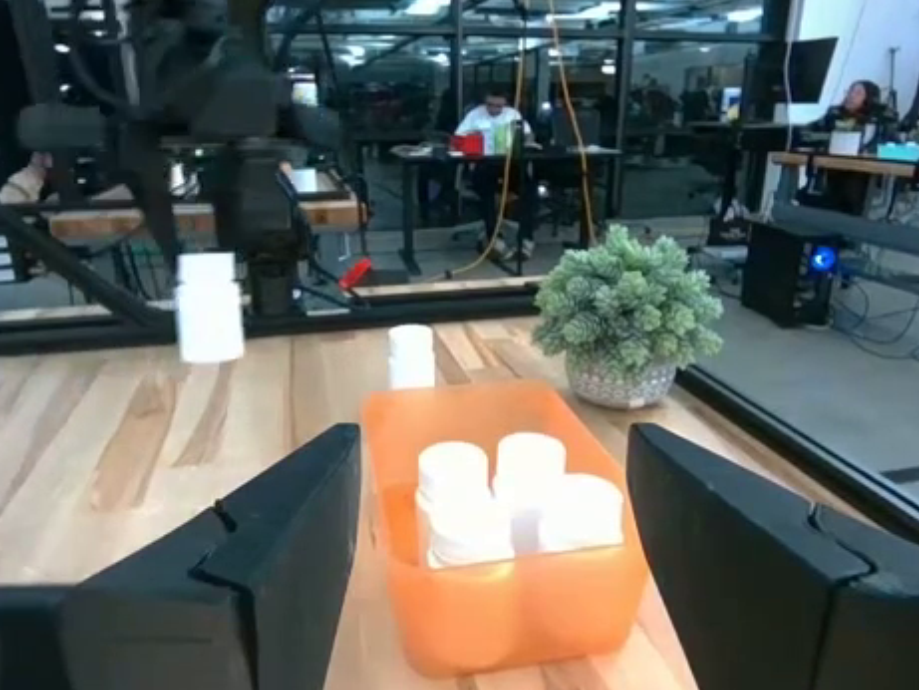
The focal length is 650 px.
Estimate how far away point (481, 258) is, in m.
4.149
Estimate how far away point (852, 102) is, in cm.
344.0
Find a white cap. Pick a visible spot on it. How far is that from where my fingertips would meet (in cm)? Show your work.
Where the fingertips would meet: at (508, 460), depth ≈ 10.9 cm
White cap: at (200, 268), depth ≈ 41.2 cm
Forward = object depth − fingertip depth = 41.2 − 10.9 = 30.3 cm
Right of the fingertips ≈ -16.7 cm
Down from the fingertips ≈ -7.0 cm
Total distance = √(forward² + right² + down²) = √(30.3² + (-16.7)² + (-7.0)²) = 35.3 cm
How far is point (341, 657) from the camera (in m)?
0.315
